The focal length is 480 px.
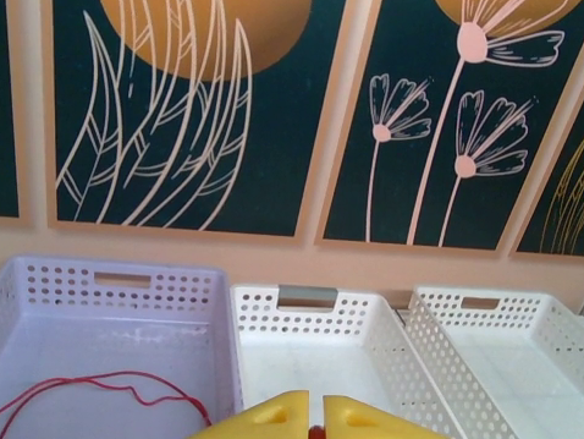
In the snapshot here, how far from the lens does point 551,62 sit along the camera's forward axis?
2.168 ft

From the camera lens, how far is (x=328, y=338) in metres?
0.652

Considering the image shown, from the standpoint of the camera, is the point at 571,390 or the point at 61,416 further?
the point at 571,390

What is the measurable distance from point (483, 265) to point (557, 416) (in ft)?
0.866

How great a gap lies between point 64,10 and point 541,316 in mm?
774

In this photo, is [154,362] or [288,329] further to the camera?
[288,329]

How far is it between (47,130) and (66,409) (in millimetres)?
304

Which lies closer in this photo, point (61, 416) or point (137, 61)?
point (61, 416)

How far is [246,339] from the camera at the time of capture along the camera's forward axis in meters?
0.622

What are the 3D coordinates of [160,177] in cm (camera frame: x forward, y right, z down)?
(60.9, -16.3, -5.1)

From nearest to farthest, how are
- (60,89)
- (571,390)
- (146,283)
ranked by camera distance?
1. (60,89)
2. (146,283)
3. (571,390)

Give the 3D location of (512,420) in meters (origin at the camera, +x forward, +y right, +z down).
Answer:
(0.585, 0.278, 0.252)

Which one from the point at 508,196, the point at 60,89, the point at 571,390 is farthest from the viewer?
the point at 508,196

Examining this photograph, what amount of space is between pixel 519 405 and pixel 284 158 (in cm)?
44.9

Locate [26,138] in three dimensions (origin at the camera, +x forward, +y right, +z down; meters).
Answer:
(0.554, -0.299, -0.090)

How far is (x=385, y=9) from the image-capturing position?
58.0cm

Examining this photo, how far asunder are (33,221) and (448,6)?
1.875 feet

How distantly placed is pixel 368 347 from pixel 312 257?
0.503 ft

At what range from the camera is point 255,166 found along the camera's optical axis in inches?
24.82

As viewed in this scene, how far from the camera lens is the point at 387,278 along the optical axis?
763mm

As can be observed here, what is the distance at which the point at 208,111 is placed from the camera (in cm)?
58.6

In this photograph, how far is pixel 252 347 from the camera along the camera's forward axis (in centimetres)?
61.7

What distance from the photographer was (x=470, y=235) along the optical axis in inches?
30.09
